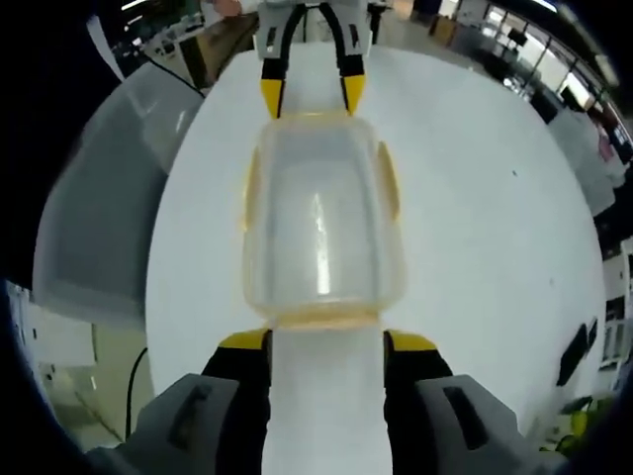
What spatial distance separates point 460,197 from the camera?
22.6 centimetres

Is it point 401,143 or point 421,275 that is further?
point 401,143

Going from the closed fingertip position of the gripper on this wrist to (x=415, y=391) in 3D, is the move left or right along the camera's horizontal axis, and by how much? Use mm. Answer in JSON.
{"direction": "right", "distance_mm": 19}

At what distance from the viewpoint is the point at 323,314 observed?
182mm

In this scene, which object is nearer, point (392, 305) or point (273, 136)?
point (392, 305)

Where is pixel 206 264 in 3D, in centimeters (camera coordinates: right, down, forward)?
(-12.6, 2.7, 19.8)

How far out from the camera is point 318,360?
0.169 metres

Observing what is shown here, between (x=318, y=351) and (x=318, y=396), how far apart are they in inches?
1.86

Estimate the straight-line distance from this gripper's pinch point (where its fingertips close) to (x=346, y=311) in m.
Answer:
0.057

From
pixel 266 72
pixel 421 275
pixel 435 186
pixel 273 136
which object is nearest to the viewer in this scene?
pixel 266 72

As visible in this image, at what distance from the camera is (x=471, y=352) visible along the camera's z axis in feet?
0.540

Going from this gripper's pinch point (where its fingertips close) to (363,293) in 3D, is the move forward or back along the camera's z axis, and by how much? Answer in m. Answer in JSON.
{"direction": "forward", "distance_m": 0.061}

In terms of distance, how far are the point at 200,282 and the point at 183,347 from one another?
0.078 metres

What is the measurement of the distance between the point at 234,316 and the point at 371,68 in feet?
1.659

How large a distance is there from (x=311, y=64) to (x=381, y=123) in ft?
0.810

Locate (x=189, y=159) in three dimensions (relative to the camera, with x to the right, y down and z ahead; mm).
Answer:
(-199, -118, 247)

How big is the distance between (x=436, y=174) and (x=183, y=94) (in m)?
0.469

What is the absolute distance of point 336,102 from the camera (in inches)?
10.95

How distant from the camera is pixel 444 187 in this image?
230mm

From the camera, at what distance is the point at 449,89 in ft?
1.073

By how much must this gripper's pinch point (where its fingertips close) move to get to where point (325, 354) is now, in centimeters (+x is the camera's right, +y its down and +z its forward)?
(-1.0, 5.0, 4.4)

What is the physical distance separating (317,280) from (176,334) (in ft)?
0.562

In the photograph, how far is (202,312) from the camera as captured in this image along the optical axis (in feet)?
0.594

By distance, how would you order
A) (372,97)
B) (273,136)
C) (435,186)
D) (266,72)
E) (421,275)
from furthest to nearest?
(372,97) > (273,136) > (435,186) > (421,275) > (266,72)

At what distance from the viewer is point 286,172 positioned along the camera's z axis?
229 millimetres

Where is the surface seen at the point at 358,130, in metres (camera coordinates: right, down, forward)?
(0.047, -0.150, 0.256)

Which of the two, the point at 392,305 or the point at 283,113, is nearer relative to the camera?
the point at 392,305
